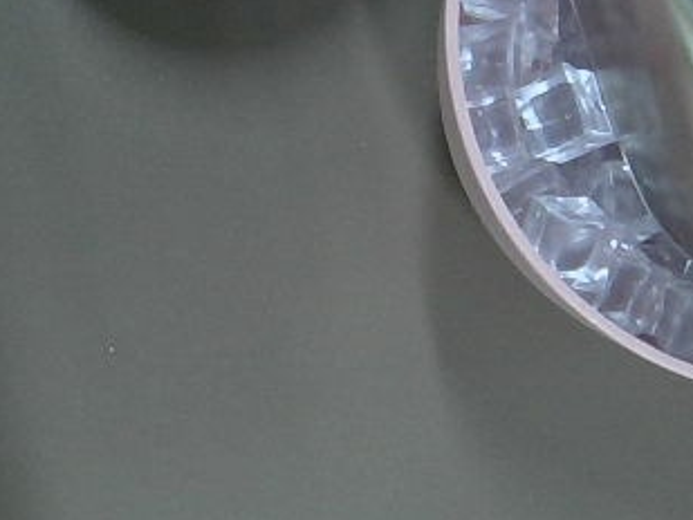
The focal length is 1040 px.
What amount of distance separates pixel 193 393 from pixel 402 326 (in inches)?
3.09

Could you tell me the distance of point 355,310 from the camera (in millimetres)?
374

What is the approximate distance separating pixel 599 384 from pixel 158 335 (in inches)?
6.29

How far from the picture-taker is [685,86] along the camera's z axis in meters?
0.320

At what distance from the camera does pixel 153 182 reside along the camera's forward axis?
1.200 ft

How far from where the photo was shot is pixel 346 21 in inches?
15.07

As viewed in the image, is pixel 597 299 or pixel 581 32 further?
pixel 581 32

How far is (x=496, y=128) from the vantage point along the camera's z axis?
0.330m

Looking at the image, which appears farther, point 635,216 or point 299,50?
point 299,50

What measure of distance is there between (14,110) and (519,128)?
0.173 meters

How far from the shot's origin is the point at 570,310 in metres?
0.293

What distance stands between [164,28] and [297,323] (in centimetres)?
11.7

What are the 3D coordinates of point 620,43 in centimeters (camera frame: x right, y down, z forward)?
(8.3, -6.6, 33.4)

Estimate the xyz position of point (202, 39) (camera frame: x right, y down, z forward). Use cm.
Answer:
(-5.2, -8.0, 37.3)

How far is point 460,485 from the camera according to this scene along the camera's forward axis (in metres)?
0.376

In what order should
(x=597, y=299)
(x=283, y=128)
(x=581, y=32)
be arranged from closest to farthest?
(x=597, y=299), (x=581, y=32), (x=283, y=128)

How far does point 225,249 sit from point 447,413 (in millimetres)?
99

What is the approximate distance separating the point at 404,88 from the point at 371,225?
0.169 ft

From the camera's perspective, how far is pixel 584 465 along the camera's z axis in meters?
0.384

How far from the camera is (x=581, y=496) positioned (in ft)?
1.256

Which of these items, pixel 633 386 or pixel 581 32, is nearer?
pixel 581 32

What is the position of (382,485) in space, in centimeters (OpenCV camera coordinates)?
(1.3, 8.0, 37.1)

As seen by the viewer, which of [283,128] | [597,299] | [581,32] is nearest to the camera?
[597,299]
